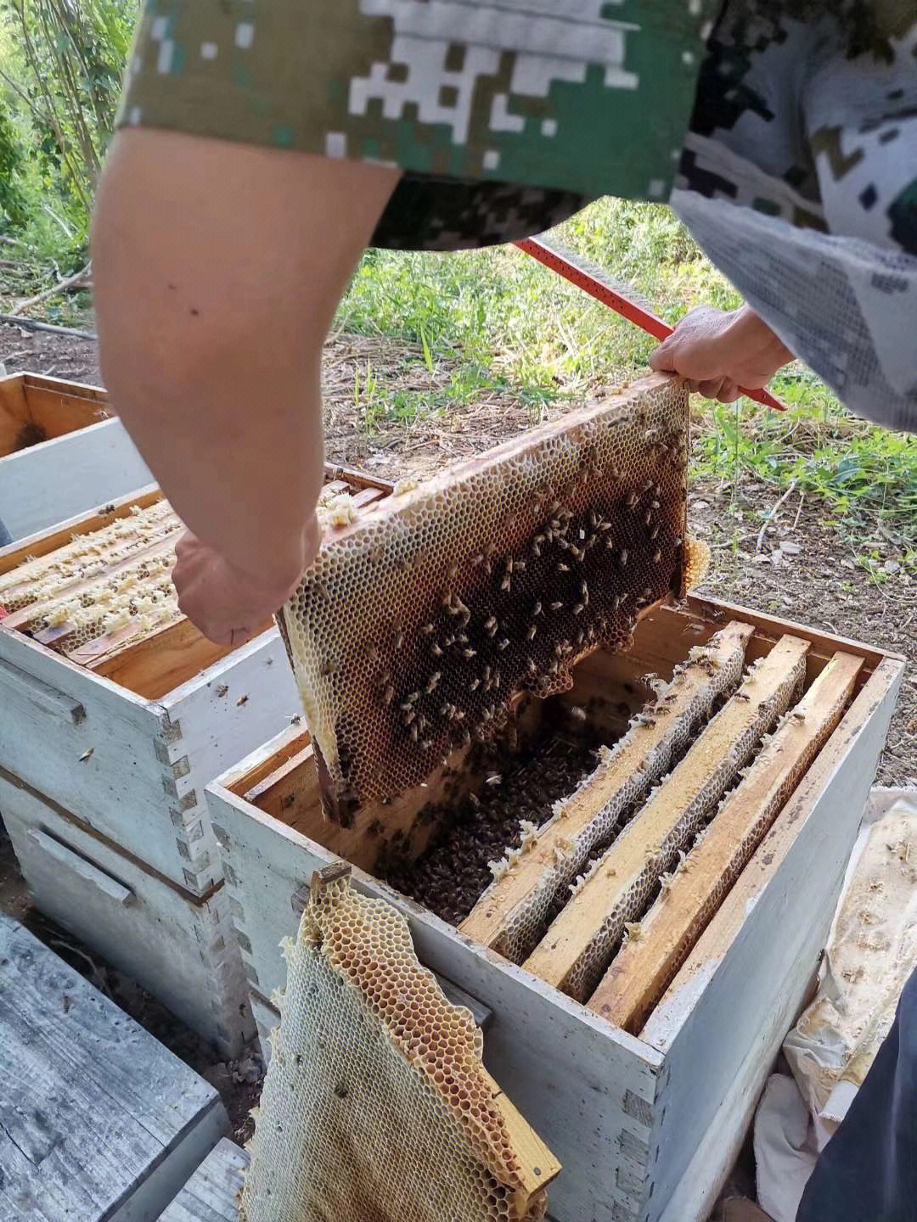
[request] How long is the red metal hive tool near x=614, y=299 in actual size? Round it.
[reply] 10 in
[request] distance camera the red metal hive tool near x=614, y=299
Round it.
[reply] 41 in
